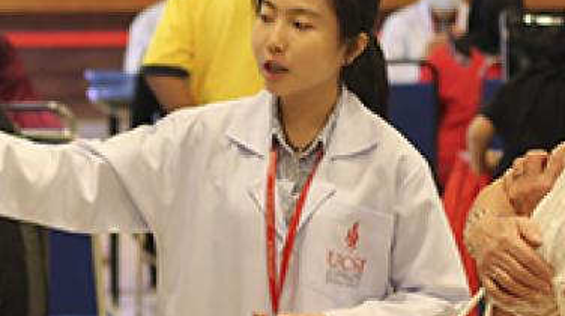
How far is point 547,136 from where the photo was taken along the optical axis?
193 inches

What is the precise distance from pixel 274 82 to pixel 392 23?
5.53m

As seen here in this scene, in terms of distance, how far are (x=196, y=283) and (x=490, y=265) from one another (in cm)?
88

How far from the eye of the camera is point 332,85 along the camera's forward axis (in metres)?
3.07

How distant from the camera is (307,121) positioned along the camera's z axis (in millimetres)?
3050

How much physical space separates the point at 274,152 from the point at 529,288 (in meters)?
0.92

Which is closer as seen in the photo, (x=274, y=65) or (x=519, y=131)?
(x=274, y=65)

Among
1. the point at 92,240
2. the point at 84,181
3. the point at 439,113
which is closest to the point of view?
the point at 84,181

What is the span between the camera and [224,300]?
2960 mm

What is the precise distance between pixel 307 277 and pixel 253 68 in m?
2.04

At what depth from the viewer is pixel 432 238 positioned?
117 inches

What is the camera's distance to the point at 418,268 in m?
2.97

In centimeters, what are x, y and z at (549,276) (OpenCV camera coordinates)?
(32, 14, 212)

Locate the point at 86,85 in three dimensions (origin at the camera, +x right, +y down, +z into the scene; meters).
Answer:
(-1.29, -0.48, 11.33)

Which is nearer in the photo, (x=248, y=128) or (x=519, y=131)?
(x=248, y=128)

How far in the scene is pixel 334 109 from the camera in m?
3.06

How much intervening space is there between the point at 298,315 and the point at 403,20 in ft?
18.7

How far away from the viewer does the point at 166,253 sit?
3.01m

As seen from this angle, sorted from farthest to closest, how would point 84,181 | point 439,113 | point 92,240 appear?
1. point 439,113
2. point 92,240
3. point 84,181

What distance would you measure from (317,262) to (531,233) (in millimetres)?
818

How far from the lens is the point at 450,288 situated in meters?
2.96

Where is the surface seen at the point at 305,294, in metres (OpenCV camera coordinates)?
(0.04, 0.23, 2.94)

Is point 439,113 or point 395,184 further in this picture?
point 439,113
